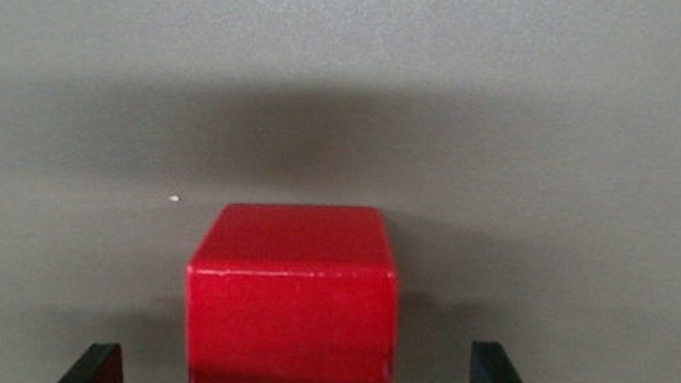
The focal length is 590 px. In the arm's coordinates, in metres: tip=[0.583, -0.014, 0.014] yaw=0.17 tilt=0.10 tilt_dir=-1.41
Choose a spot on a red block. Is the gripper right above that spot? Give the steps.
Red block: at (289, 326)
Going straight down, the gripper lands at: (297, 356)
Offset right in the picture ≈ 0.001 m
Offset up in the picture ≈ 0.022 m
Picture right, in the arm's axes = (cos(yaw), sin(yaw)) = (cos(0.17), sin(0.17)) = (0.986, 0.169)
Picture up, in the arm's axes = (-sin(yaw), cos(yaw)) = (-0.169, 0.986)
Move = offset right × picture right + offset up × picture up = 0.001 × (0.986, 0.169) + 0.022 × (-0.169, 0.986) = (-0.003, 0.022) m
Goal = tip + move = (0.583, -0.014) + (-0.003, 0.022) = (0.580, 0.008) m
Length of the move = √((-0.003)² + 0.022²) = 0.022 m
Lined up (within 0.02 m)? 0.022 ≥ 0.02, so no
